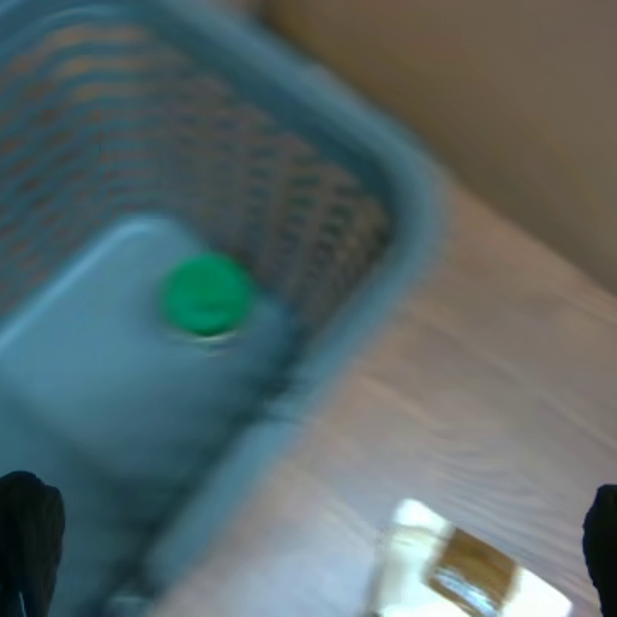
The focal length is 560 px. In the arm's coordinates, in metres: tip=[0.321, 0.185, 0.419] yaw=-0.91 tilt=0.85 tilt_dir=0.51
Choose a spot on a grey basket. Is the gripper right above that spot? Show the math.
Grey basket: pixel (47, 117)
Going straight down, the gripper lands at: (235, 529)
Gap right in the image ≈ -0.156 m
Gap up in the image ≈ 0.268 m
Image right, in the arm's axes = (cos(yaw), sin(yaw)) = (cos(-0.91), sin(-0.91)) = (0.614, -0.790)
Image up, in the arm's axes = (-sin(yaw), cos(yaw)) = (0.790, 0.614)
Move = gap right × image right + gap up × image up = -0.156 × (0.614, -0.790) + 0.268 × (0.790, 0.614) = (0.116, 0.288) m
Target = tip + move = (0.321, 0.185) + (0.116, 0.288) = (0.437, 0.473) m
Length of the move = √(0.116² + 0.288²) = 0.310 m
Lined up (within 0.02 m)? 0.310 ≥ 0.02, so no
